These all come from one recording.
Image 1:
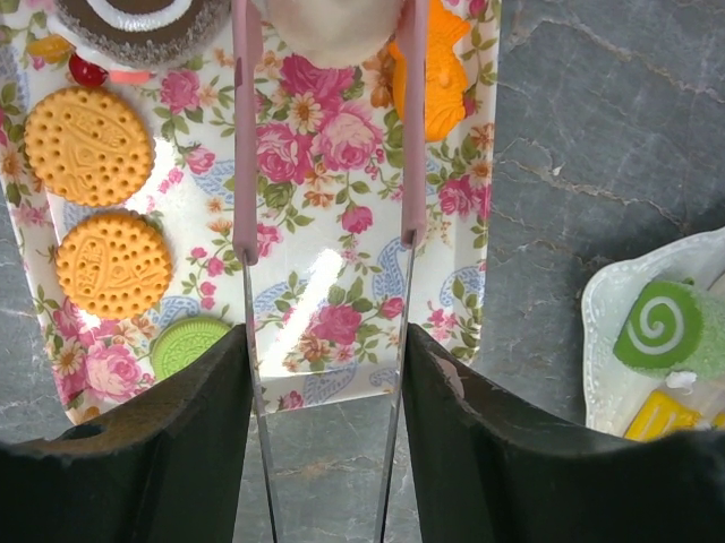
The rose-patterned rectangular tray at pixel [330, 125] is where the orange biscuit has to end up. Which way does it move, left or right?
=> Right
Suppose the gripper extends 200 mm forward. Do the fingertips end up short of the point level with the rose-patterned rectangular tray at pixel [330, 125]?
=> No
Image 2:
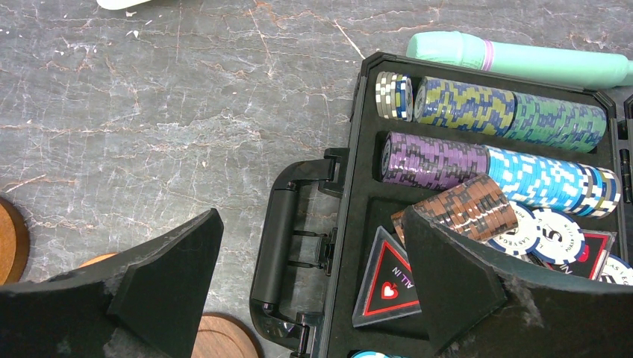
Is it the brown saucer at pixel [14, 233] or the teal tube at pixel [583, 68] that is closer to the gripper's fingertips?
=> The brown saucer
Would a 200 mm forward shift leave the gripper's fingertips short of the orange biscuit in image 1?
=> No
